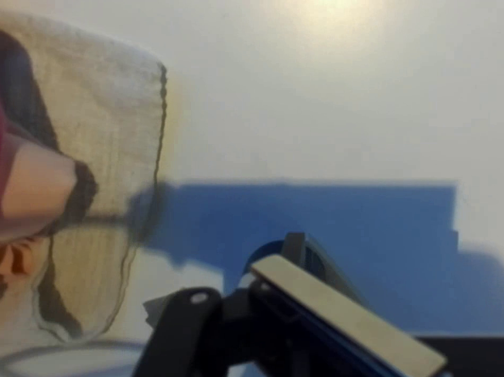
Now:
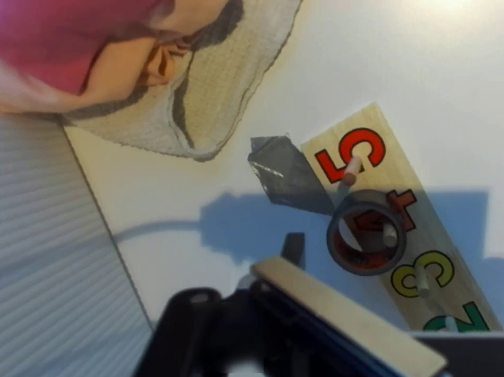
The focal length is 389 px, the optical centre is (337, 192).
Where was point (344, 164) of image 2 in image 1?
hidden
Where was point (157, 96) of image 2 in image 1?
[19, 294]
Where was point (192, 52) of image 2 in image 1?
[49, 235]
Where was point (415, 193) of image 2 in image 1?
hidden
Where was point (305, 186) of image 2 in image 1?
hidden
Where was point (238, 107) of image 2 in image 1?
[120, 276]
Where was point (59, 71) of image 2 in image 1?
out of view
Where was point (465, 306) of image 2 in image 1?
out of view
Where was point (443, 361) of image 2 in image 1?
on the gripper
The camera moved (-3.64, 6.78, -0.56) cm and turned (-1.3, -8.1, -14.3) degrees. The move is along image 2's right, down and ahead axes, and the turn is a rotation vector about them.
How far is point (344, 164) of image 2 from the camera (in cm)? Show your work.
In image 1: hidden, so can't triangulate
Depth ≈ 23.9 cm
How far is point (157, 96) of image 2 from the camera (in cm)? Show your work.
In image 1: (19, 294)
Lens distortion: small
With the camera's turn undone = (19, 294) rotated by (1.3, 8.1, 14.3) degrees = (90, 208)
Disparity in y = 208 - 96 = 112 px
Pixels from centre = 208 - 192 = 16 px
Depth = (focal length · move down - pixels from centre · move ahead) / disparity = (389 · 6.78 - 16 · (-0.56)) / 112 = (2637.42 - (-8.96)) / 112 = 2646.38 / 112 = 23.6 cm
